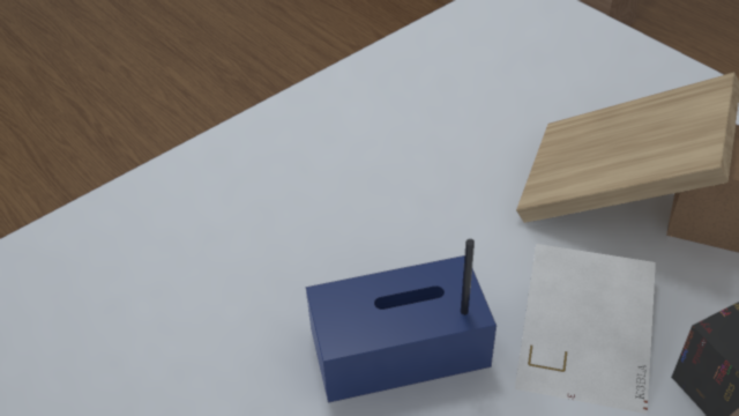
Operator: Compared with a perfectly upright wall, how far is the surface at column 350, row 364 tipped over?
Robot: approximately 0 degrees
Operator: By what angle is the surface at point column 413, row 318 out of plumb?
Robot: approximately 90 degrees
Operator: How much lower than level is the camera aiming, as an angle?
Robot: approximately 46 degrees
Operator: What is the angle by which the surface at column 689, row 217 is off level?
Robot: approximately 90 degrees
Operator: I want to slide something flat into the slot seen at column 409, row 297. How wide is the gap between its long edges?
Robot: approximately 9 mm
